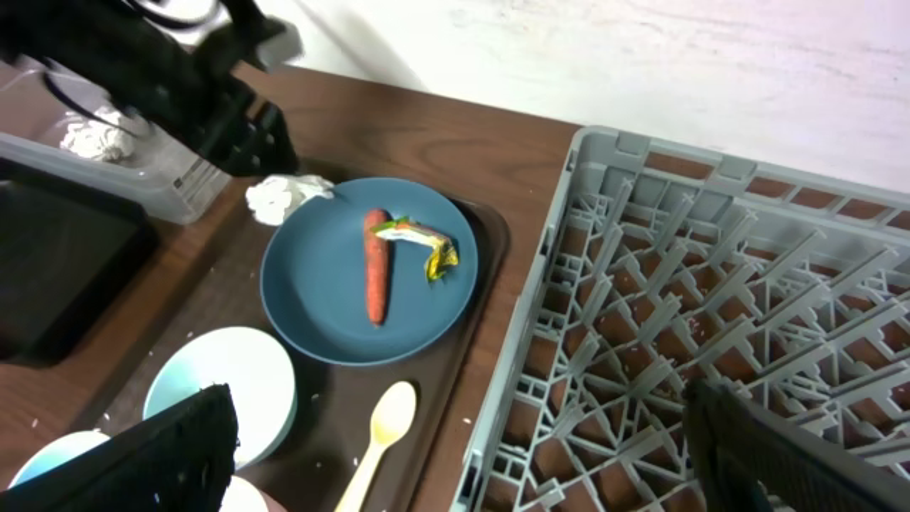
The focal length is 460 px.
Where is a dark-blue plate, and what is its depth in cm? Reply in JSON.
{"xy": [310, 283], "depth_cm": 46.4}
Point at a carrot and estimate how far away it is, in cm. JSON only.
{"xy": [374, 243], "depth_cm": 46.1}
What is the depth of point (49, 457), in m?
0.32
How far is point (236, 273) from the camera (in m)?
0.48
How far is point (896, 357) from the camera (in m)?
0.40
